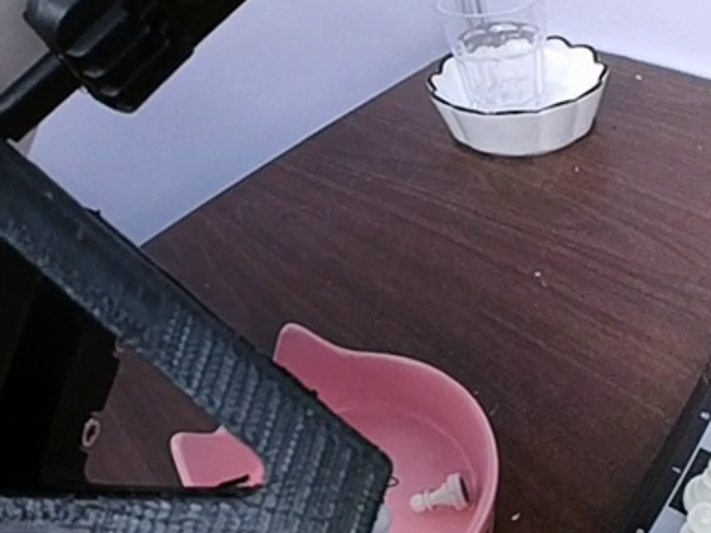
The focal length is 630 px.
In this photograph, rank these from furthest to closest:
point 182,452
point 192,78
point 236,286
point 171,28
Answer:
point 192,78 → point 236,286 → point 182,452 → point 171,28

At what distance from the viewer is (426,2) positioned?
0.666 metres

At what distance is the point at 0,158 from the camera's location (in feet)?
0.248

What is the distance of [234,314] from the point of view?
0.398 metres

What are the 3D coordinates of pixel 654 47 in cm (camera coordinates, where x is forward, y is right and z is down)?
(54.1, 29.1, -21.1)

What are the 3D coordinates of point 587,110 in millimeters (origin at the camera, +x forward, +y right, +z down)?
(430, 170, -113)

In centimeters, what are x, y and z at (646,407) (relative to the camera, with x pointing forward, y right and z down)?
(27.3, 13.9, 6.5)

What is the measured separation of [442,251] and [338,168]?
14.6 cm

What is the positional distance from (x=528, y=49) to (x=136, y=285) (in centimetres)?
43.1

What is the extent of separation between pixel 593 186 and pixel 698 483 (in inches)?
9.45

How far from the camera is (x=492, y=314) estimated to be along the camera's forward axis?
1.129 feet

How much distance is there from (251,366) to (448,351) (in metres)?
0.264

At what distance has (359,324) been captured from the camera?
0.366 meters

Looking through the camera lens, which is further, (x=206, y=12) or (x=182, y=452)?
(x=182, y=452)

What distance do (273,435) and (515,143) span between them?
0.402m

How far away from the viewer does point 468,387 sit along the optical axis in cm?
31.1

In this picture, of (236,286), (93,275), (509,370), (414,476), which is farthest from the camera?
(236,286)

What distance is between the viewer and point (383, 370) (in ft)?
0.948

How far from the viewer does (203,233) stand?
48.4cm

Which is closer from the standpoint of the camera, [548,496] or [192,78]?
[548,496]

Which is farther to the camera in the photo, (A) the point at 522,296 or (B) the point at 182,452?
(A) the point at 522,296

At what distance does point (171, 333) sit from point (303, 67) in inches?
21.63

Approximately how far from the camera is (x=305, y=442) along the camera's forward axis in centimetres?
7.6
